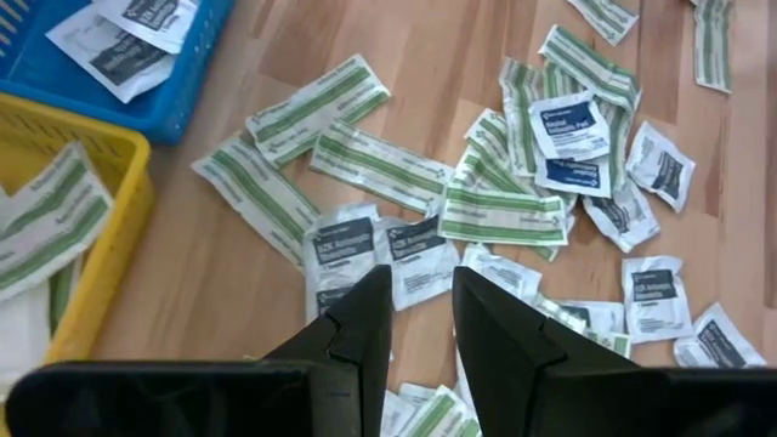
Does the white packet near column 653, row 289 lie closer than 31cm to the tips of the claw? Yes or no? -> Yes
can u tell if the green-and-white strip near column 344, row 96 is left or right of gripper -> I'm going with left.
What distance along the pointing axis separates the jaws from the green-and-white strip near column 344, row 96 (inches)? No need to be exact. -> 6in forward.
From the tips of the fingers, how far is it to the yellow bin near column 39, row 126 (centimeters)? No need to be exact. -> I estimate 18cm.
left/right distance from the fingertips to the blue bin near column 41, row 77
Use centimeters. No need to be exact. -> Close to 19cm left.
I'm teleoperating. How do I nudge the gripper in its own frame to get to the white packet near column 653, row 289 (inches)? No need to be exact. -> You'd move 7in right, 3in down and 5in forward.
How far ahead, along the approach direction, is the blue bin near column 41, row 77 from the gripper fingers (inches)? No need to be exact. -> 5in.
